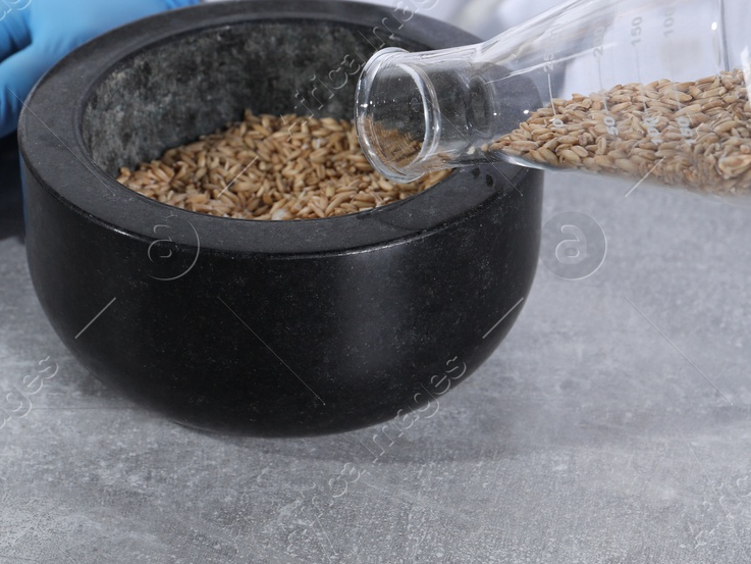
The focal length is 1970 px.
| the glass conical flask at (x=656, y=86)–the black stone mortar at (x=259, y=276) distance | 0.112 m |
| measured depth of the glass conical flask at (x=656, y=86) | 0.505 m |
| viewer distance to the black stone mortar at (x=259, y=276) | 0.493 m |
| camera depth of pixel (x=100, y=255) | 0.505 m |
| greater camera distance (pixel (x=640, y=255), pixel (x=172, y=272)) | pixel (x=640, y=255) |
